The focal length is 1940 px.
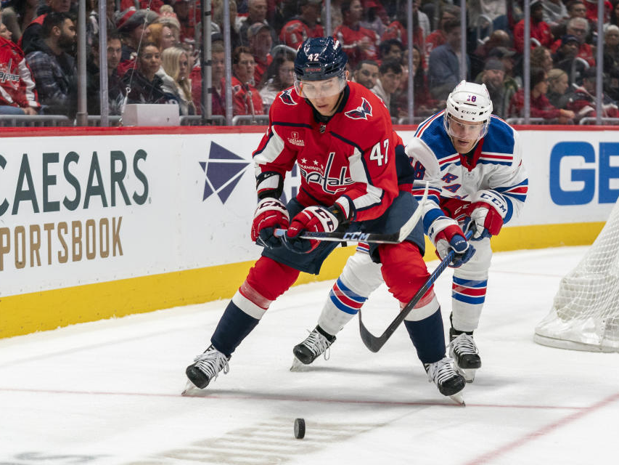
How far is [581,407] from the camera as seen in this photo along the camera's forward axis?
6.40 meters

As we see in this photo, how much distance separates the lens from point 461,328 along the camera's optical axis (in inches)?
293

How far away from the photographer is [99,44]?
10.2 meters

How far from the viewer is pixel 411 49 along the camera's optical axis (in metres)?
14.6

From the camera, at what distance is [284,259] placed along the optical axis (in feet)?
21.4

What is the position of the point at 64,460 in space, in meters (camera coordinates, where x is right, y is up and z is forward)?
(-0.66, -0.61, 5.20)

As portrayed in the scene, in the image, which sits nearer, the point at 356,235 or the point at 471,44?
the point at 356,235

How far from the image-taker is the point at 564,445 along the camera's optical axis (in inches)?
216

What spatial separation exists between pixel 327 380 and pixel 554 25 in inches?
396

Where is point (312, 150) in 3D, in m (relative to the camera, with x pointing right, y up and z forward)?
(0.01, 0.27, 6.39)

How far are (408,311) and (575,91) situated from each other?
1077 centimetres

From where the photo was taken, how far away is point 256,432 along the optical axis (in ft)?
18.9

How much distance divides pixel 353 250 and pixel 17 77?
146 inches

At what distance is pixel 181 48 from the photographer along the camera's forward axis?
11544 mm

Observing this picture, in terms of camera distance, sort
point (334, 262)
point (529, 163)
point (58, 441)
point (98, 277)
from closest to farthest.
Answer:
point (58, 441) < point (98, 277) < point (334, 262) < point (529, 163)

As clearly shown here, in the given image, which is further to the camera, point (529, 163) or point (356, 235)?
point (529, 163)

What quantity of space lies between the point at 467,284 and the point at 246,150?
163 inches

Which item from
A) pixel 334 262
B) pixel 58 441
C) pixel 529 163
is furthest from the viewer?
pixel 529 163

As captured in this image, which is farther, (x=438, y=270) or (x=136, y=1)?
(x=136, y=1)

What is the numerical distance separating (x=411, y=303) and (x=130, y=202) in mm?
3845

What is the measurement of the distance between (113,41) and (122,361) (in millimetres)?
2994

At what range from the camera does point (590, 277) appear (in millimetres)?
8626

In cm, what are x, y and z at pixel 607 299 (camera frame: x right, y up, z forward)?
(129, -29, 838)
